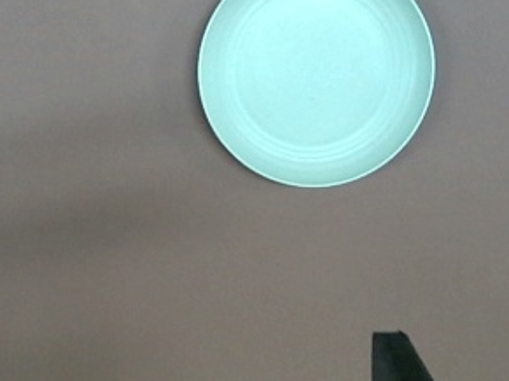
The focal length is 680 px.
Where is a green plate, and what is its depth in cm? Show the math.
Location: (315, 60)
Edge pixels: (198, 69), (434, 69)
Size in pixels = 434 - 198 = 236 px
True size: about 22.7 cm
Distance from the camera = focal length * true size / size in pixels = 680 * 22.7 / 236 = 65.4 cm
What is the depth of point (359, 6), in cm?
65.4
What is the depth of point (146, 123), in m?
0.678
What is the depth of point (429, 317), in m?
0.709
